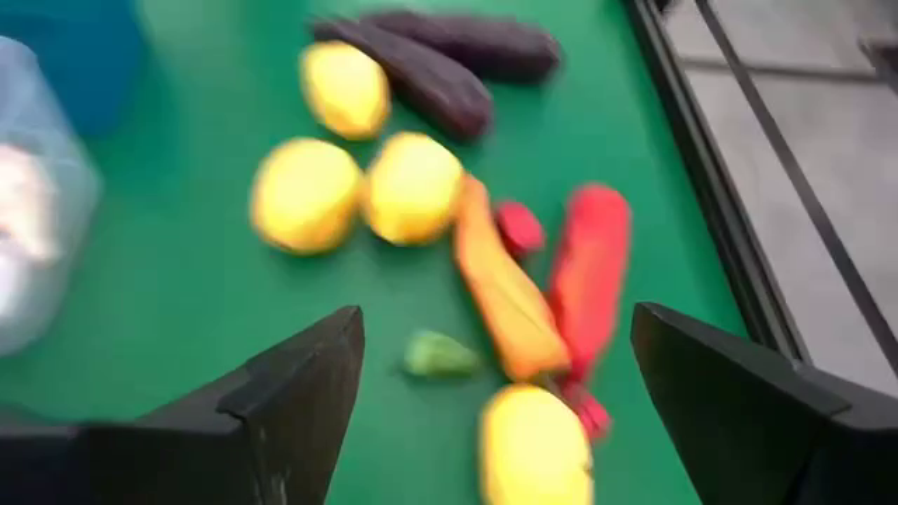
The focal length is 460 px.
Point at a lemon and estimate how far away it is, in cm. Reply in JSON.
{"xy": [306, 188], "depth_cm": 24.3}
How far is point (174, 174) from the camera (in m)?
0.291
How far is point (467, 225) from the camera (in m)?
0.266
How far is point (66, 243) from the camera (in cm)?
25.2
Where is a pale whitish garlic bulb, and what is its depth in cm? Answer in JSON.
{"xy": [25, 183], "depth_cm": 23.6}
